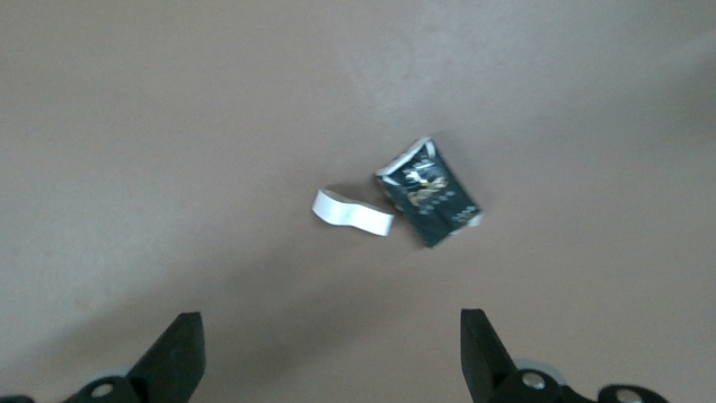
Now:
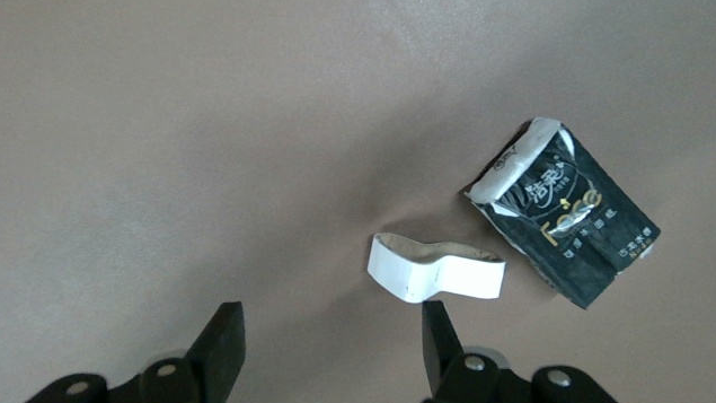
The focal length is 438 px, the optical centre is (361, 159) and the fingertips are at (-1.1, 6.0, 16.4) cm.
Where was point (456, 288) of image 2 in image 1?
[360, 225]
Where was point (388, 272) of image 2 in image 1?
[322, 206]
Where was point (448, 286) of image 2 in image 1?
[355, 223]
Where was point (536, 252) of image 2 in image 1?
[406, 209]
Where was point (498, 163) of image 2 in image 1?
[396, 158]
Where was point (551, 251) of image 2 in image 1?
[414, 209]
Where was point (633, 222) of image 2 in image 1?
[463, 201]
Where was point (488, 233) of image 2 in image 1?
[387, 200]
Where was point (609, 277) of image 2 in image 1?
[447, 232]
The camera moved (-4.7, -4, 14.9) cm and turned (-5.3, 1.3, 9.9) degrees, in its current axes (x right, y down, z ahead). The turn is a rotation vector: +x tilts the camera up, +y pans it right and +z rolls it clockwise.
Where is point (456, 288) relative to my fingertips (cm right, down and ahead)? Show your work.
In image 1: (360, 225)
Lens distortion: small
With the camera's turn undone = (360, 225) rotated by (5.3, -1.3, -9.9) degrees = (358, 184)
Shift in y = 184 - 288 = -104 px
Pixels from centre = 184 - 159 = 25 px
Depth = (focal length · move down - pixels from centre · move ahead) / shift = (438 · (-4) - 25 · 14.9) / (-104) = (-1752 - 372.5) / (-104) = -2124.5 / (-104) = 20.4 cm
Right of the camera = (x - centre x) · depth / focal length = (456 - 361) · 20.4 / 438 = 4.4 cm
Down from the camera = (y - centre y) · depth / focal length = (288 - 159) · 20.4 / 438 = 6.0 cm
From the fingertips = (right, down, depth) - fingertips = (4.4, 6.0, 20.4) - (-1.1, 6.0, 16.4) = (5.5, 0.0, 4.0) cm
Between the fingers? no
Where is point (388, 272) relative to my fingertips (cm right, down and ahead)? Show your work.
In image 1: (322, 206)
Lens distortion: small
With the camera's turn undone = (322, 206) rotated by (5.3, -1.3, -9.9) degrees = (317, 172)
Shift in y = 172 - 272 = -100 px
Pixels from centre = 172 - 159 = 13 px
Depth = (focal length · move down - pixels from centre · move ahead) / shift = (438 · (-4) - 13 · 14.9) / (-100) = (-1752 - 193.7) / (-100) = -1945.7 / (-100) = 19.5 cm
Right of the camera = (x - centre x) · depth / focal length = (388 - 361) · 19.5 / 438 = 1.2 cm
Down from the camera = (y - centre y) · depth / focal length = (272 - 159) · 19.5 / 438 = 5.0 cm
From the fingertips = (right, down, depth) - fingertips = (1.2, 5.0, 19.5) - (-1.1, 6.0, 16.4) = (2.3, -1.0, 3.1) cm
Between the fingers? no
